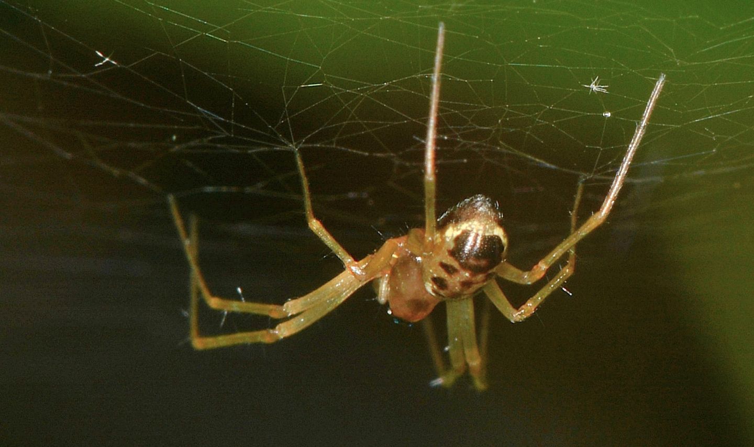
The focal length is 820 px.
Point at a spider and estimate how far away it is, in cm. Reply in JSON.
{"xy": [417, 265], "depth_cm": 2.1}
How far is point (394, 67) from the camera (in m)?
0.018
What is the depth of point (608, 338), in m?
0.029
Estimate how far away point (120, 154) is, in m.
0.026
